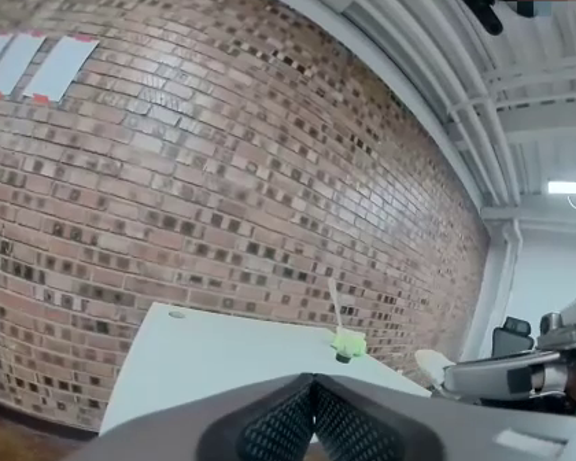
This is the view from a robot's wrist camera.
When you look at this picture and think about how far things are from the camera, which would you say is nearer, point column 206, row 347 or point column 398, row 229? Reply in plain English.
Closer: point column 206, row 347
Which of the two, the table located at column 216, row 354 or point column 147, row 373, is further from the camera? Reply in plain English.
Looks like the table located at column 216, row 354.
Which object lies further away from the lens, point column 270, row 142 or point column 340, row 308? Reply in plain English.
Point column 340, row 308, it's more distant.
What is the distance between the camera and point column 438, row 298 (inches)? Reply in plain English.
Point column 438, row 298 sits about 61.5 inches away.
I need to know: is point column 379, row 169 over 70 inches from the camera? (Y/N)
N.
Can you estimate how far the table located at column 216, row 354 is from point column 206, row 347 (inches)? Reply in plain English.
Around 1.5 inches.
